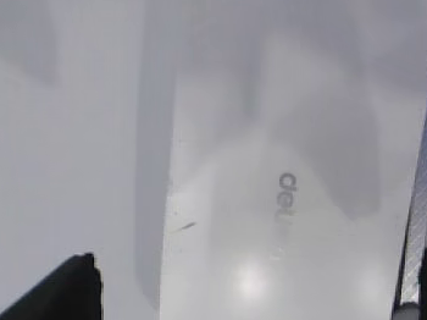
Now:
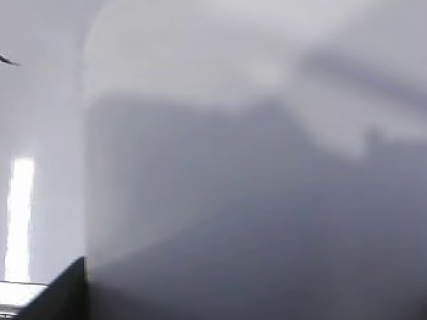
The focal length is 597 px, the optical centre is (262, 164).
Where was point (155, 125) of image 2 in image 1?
out of view
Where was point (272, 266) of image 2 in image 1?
out of view
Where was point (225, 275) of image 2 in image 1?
out of view
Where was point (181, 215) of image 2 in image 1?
out of view
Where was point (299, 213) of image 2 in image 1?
out of view
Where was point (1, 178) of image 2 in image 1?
out of view
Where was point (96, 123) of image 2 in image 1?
out of view
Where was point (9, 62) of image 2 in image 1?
out of view
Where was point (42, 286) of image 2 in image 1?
out of view
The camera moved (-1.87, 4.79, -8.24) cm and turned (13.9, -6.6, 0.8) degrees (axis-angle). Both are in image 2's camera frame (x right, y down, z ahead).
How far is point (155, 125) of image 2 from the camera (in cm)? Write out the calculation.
In image 1: out of view, so can't triangulate
Estimated depth ≈ 9.7 cm
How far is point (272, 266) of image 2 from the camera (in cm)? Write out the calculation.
In image 1: out of view, so can't triangulate
Estimated depth ≈ 10.2 cm
